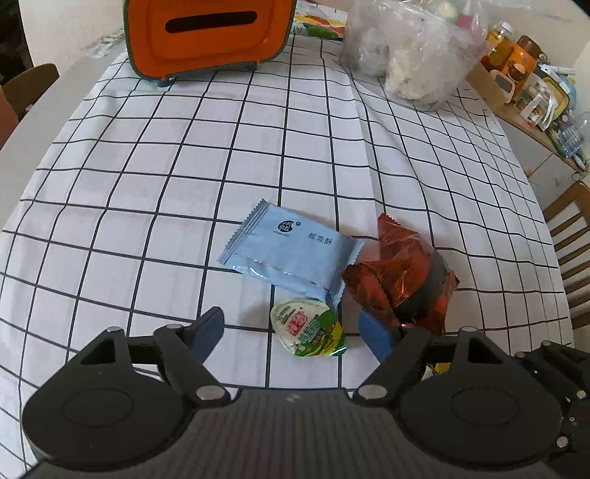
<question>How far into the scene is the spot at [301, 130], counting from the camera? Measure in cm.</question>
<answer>26.3 centimeters</answer>
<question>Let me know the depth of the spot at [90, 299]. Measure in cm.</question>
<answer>15.4 centimeters</answer>
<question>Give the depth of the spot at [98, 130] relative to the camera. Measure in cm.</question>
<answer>21.9 centimeters</answer>
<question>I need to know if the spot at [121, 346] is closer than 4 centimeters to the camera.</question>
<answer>no</answer>
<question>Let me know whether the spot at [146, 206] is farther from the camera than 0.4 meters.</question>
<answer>no</answer>
